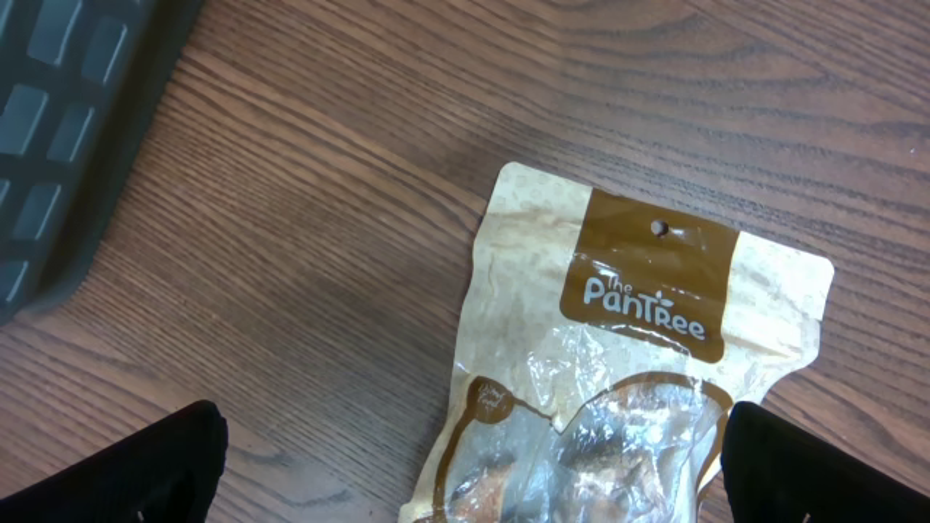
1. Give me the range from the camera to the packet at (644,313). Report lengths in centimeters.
Approximately 20 centimetres.
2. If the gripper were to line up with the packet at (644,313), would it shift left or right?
Right.
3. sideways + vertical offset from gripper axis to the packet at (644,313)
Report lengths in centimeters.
Right by 7 centimetres; down by 3 centimetres.
